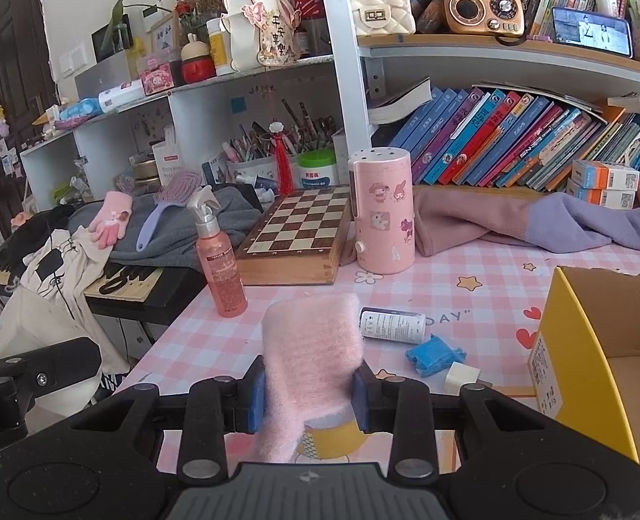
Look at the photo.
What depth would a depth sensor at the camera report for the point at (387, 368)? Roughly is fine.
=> 357 mm
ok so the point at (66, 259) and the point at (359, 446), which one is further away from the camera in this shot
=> The point at (66, 259)
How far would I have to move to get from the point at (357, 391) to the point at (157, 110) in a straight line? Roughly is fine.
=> 1159 mm
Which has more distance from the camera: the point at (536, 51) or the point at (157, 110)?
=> The point at (157, 110)
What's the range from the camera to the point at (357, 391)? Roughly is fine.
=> 112 mm
